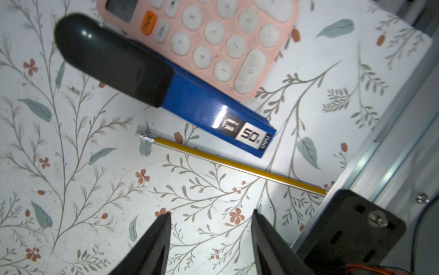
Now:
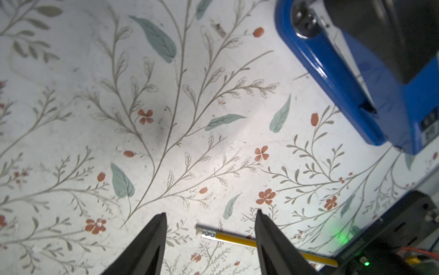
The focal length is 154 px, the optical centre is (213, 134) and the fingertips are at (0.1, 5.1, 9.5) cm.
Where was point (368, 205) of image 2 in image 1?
[285, 215]
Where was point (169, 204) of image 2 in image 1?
[81, 230]
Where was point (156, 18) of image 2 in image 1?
[33, 96]
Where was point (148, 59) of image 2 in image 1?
[35, 123]
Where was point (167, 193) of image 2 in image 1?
[77, 221]
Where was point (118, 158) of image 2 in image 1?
[35, 197]
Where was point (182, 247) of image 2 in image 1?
[104, 271]
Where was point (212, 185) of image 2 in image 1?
[110, 211]
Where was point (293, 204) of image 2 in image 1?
[194, 221]
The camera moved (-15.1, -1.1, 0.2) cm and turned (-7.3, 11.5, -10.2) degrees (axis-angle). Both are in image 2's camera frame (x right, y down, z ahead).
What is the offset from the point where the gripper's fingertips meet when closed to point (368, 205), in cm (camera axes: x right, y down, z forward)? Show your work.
Same point in image 1: (285, 215)
Lens distortion: small
With the camera's turn undone = (285, 215) rotated by (7.3, -11.5, 10.2) degrees = (236, 195)
Disparity in x = 236 − 368 = -132 px
Pixels from centre = 236 − 213 = 23 px
Depth = (focal length × move right − pixels from centre × move ahead) / disparity = (154 × (-15.1) − 23 × 0.2) / (-132) = (-2325.4 − 4.6) / (-132) = -2330 / (-132) = 17.7 cm
Right of the camera ≈ 18.0 cm
Down from the camera ≈ 7.7 cm
From the fingertips = (right, down, depth) − fingertips = (18.0, 7.7, 17.7) − (0.1, 5.1, 9.5) = (17.9, 2.6, 8.2) cm
Between the fingers? no
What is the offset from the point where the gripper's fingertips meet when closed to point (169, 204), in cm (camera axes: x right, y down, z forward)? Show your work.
Same point in image 1: (81, 230)
Lens distortion: small
With the camera's turn undone = (81, 230) rotated by (7.3, -11.5, 10.2) degrees = (11, 192)
Disparity in x = 11 − 169 = -158 px
Pixels from centre = 11 − 213 = -202 px
Depth = (focal length × move right − pixels from centre × move ahead) / disparity = (154 × (-15.1) − (-202) × 0.2) / (-158) = (-2325.4 − (-40.4)) / (-158) = -2285 / (-158) = 14.5 cm
Right of the camera ≈ -4.1 cm
Down from the camera ≈ 6.1 cm
From the fingertips = (right, down, depth) − fingertips = (-4.1, 6.1, 14.5) − (0.1, 5.1, 9.5) = (-4.2, 1.0, 5.0) cm
Between the fingers? no
